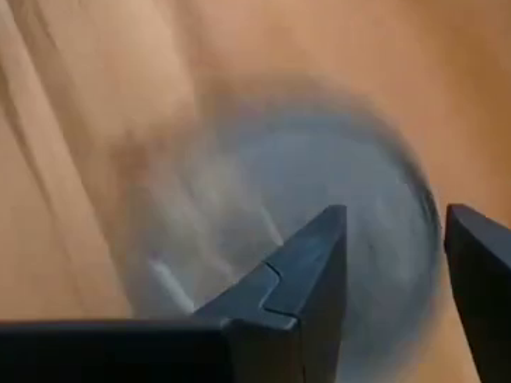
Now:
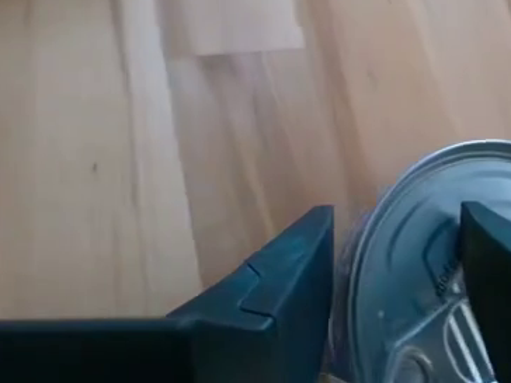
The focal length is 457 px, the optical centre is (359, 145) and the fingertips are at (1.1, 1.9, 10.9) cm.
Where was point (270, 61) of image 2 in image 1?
[168, 130]
